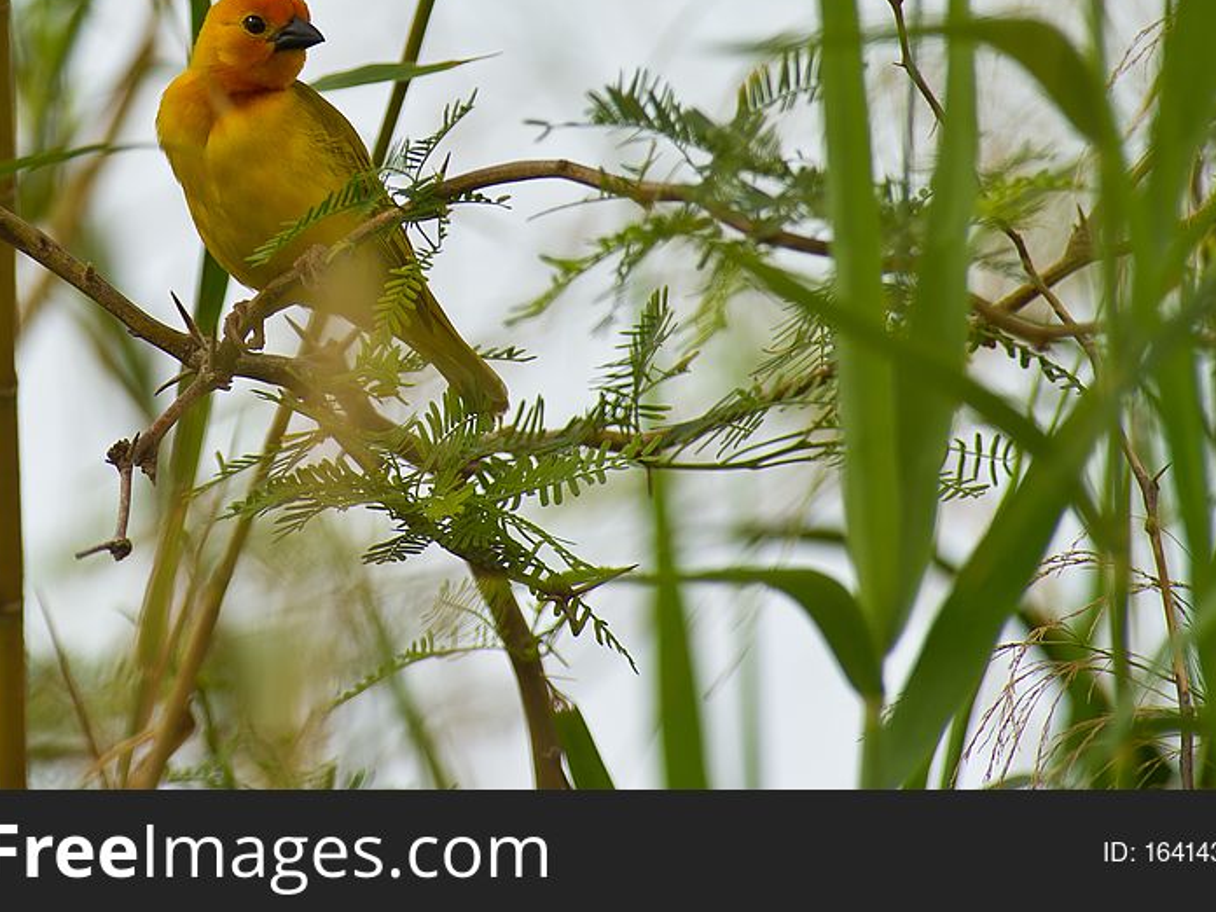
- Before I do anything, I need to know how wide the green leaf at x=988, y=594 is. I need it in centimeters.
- Approx. 1.9cm
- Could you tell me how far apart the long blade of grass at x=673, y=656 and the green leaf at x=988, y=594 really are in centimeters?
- Approx. 8.9cm
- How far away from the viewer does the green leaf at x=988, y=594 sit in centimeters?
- Approx. 68.7cm
